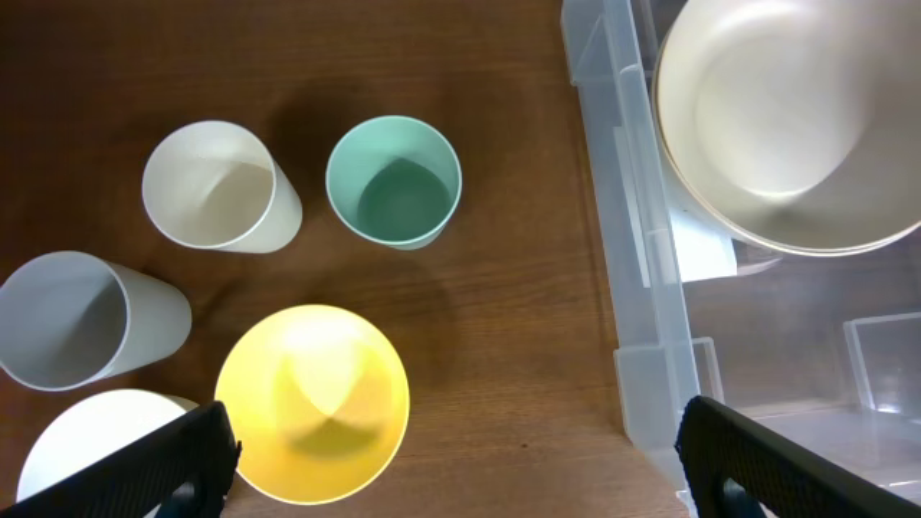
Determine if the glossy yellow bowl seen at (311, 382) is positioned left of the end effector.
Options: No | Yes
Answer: Yes
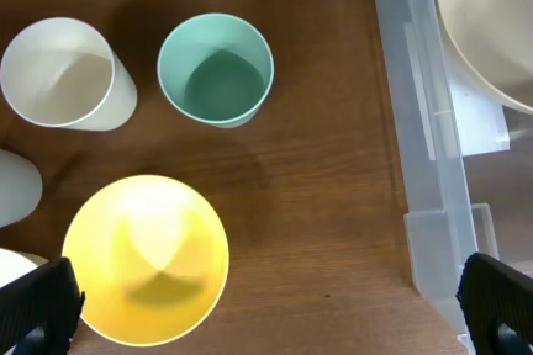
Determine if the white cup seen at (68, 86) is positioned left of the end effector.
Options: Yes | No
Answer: Yes
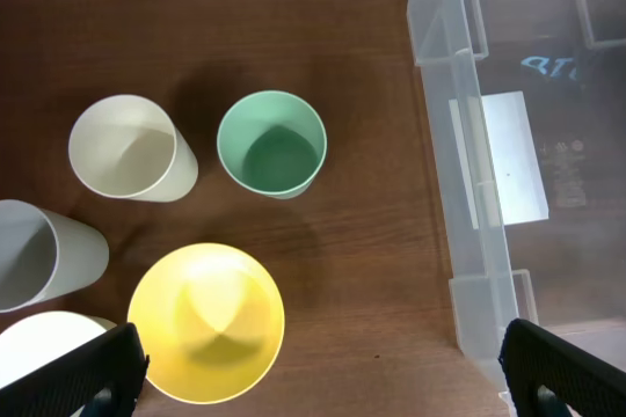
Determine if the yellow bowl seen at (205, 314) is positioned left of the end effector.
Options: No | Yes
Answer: Yes
